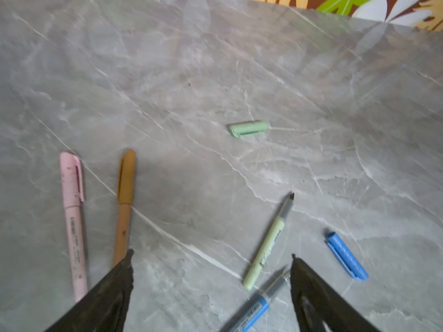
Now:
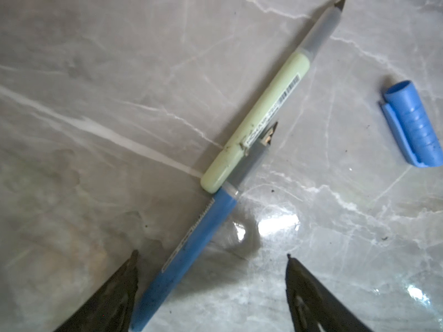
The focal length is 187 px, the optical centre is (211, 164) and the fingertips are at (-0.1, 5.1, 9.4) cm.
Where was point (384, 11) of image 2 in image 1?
[317, 198]
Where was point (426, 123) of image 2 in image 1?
[350, 254]
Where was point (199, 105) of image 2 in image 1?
[238, 240]
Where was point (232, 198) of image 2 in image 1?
[267, 302]
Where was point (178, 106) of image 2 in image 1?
[229, 240]
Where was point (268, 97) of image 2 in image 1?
[269, 239]
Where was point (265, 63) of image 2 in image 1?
[265, 222]
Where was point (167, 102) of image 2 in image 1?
[224, 238]
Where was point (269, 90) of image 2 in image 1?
[269, 235]
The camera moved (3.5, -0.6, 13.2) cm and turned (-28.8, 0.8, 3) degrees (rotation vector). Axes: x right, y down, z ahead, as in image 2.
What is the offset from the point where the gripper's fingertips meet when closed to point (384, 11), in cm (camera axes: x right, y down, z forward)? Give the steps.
Same point in image 1: (317, 198)
Lens distortion: small, but non-square pixels can throw off triangulation
Estimated depth: about 11.3 cm
Right of the camera: about 10.5 cm
Down from the camera: about -8.6 cm
From the fingertips = (right, down, depth) - fingertips = (10.5, -8.6, 11.3) - (-0.1, 5.1, 9.4) = (10.6, -13.7, 1.9) cm
Between the fingers? no
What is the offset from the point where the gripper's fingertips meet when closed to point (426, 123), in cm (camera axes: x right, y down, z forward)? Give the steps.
Same point in image 1: (350, 254)
Lens distortion: small
With the camera's turn undone = (350, 254) rotated by (28.8, -0.8, -3) degrees = (336, 147)
Disparity in x = 336 - 426 = -90 px
Pixels from centre = 336 - 211 = 125 px
Depth = (focal length * move right - pixels from centre * move ahead) / disparity = (187 * 3.5 - 125 * 13.2) / (-90) = (654.5 - 1650) / (-90) = -995.5 / (-90) = 11.1 cm
Right of the camera = (x - centre x) * depth / focal length = (426 - 211) * 11.1 / 187 = 12.8 cm
Down from the camera = (y - centre y) * depth / focal length = (123 - 164) * 11.1 / 187 = -2.4 cm
From the fingertips = (right, down, depth) - fingertips = (12.8, -2.4, 11.1) - (-0.1, 5.1, 9.4) = (12.9, -7.5, 1.7) cm
Between the fingers? no
